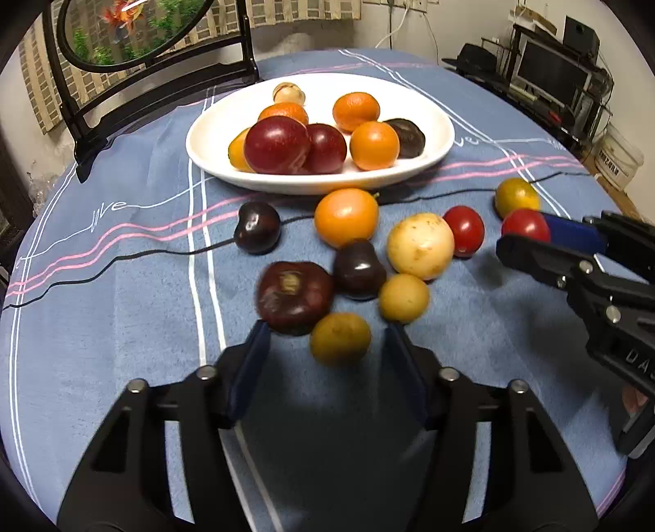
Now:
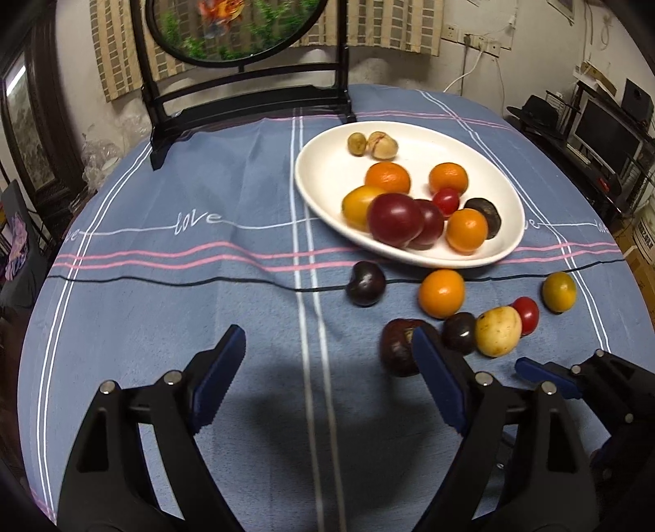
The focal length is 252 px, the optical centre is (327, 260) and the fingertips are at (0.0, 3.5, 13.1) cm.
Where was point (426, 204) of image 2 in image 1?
[319, 127]
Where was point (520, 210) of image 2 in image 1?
[446, 121]
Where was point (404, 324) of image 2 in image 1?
[282, 267]
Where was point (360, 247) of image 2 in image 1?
[254, 192]
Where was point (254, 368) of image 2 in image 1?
[150, 346]
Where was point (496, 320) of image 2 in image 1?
[409, 234]
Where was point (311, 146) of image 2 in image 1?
[209, 112]
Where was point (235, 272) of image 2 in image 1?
[131, 249]
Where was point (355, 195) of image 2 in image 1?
[238, 138]
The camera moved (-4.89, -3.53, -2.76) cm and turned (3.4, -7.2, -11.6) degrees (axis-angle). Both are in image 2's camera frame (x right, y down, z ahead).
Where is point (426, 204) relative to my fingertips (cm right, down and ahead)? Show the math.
In image 1: (319, 127)
Lens distortion: too large to triangulate
Depth: about 18.9 cm
Right of the camera: about 8.0 cm
Down from the camera: about -4.5 cm
From the fingertips = (right, down, depth) - fingertips = (8.0, -4.5, 18.9) - (0.0, 3.5, 13.1) = (8.0, -8.0, 5.8) cm
Between the fingers? no
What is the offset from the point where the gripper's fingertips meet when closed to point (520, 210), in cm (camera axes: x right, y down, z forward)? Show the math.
In image 1: (446, 121)
Lens distortion: too large to triangulate
Depth: about 20.6 cm
Right of the camera: about 20.6 cm
Down from the camera: about -5.2 cm
From the fingertips = (right, down, depth) - fingertips = (20.6, -5.2, 20.6) - (0.0, 3.5, 13.1) = (20.6, -8.7, 7.5) cm
Between the fingers? no
